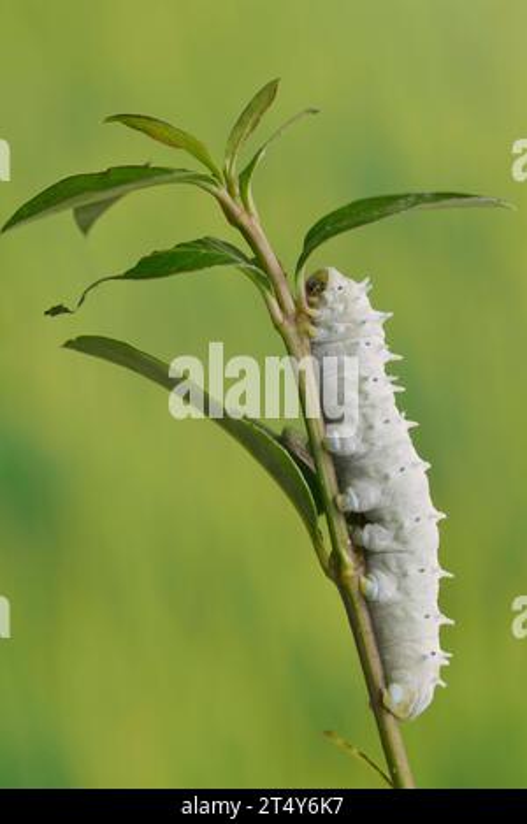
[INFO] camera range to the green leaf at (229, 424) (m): 0.373
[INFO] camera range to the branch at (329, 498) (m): 0.360
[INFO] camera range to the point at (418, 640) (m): 0.408
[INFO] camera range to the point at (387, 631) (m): 0.408
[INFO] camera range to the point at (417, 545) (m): 0.411
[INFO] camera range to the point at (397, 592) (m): 0.402
